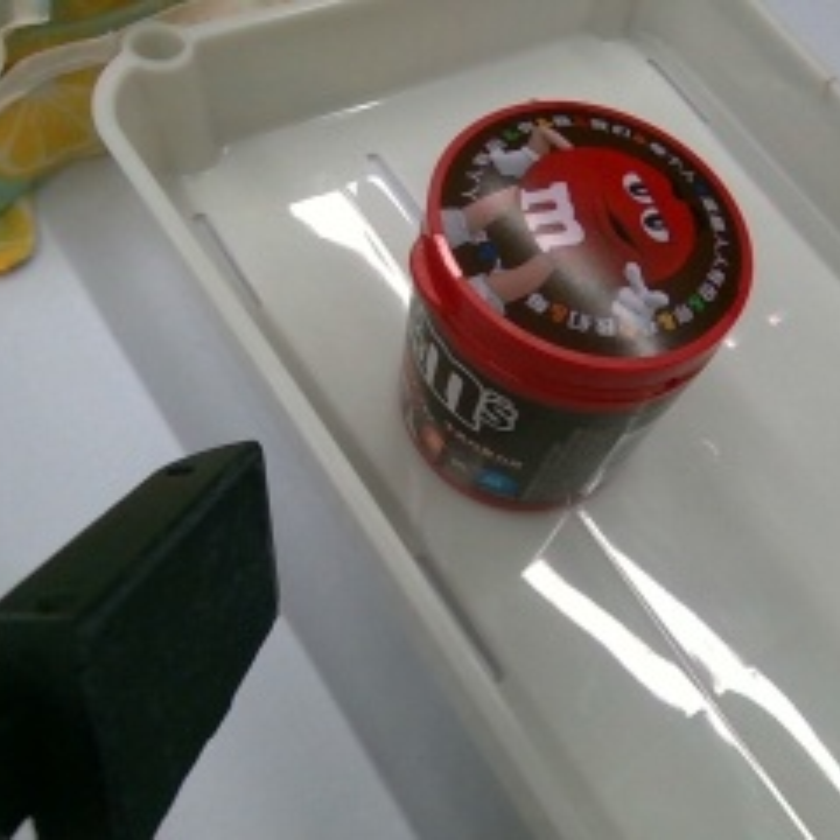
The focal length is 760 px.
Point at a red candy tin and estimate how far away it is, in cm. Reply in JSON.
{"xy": [579, 253], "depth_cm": 13.7}
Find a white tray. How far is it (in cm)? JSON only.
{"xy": [705, 680], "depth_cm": 19.0}
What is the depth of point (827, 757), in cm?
18.9
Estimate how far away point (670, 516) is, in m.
0.21
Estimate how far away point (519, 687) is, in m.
0.18
